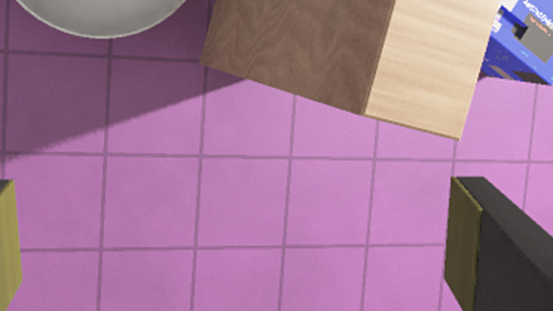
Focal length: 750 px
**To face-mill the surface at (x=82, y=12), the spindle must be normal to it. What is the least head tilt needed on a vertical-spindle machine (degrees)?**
44 deg

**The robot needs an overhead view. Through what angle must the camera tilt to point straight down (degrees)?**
21 deg

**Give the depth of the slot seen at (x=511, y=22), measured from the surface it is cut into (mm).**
5 mm

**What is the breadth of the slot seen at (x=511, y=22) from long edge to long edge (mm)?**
7 mm

